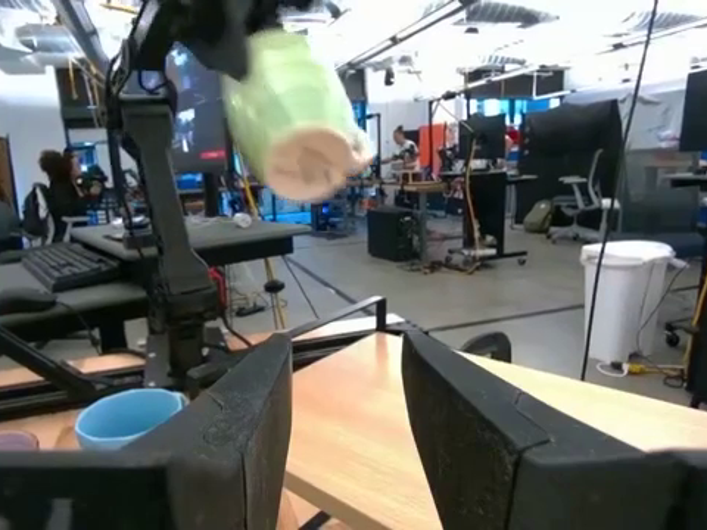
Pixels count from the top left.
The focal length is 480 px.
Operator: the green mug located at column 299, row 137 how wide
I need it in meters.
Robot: 0.081
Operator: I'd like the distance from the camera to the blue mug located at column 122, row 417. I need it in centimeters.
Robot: 45.0
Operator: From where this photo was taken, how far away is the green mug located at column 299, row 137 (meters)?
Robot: 0.304
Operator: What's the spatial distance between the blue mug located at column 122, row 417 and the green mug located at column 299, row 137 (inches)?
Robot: 12.5
